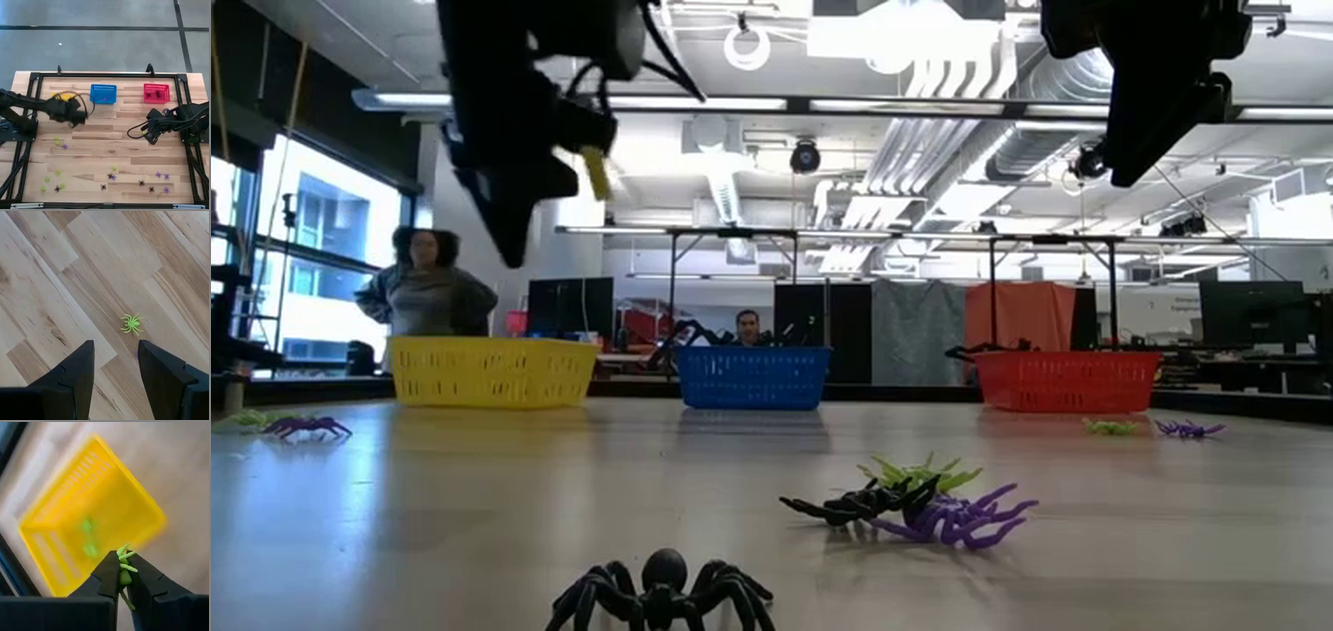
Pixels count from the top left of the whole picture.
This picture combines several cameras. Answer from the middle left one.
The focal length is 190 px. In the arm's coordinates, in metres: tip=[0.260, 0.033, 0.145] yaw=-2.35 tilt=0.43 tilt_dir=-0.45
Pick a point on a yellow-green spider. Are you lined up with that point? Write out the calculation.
Yellow-green spider: at (132, 323)
Spot straight below the gripper: (125, 334)
Error right in the picture ≈ 0.011 m
Error up in the picture ≈ 0.015 m
Picture right, in the arm's axes = (cos(yaw), sin(yaw)) = (cos(-2.35), sin(-2.35)) = (-0.703, -0.711)
Picture up, in the arm's axes = (-sin(yaw), cos(yaw)) = (0.711, -0.703)
Move = error right × picture right + error up × picture up = 0.011 × (-0.703, -0.711) + 0.015 × (0.711, -0.703) = (0.003, -0.018) m
New position = tip + move = (0.260, 0.033) + (0.003, -0.018) = (0.263, 0.015) m
Distance to move = √(0.003² + (-0.018)²) = 0.018 m
Lined up (within 0.02 m)? 0.018 < 0.02, so yes
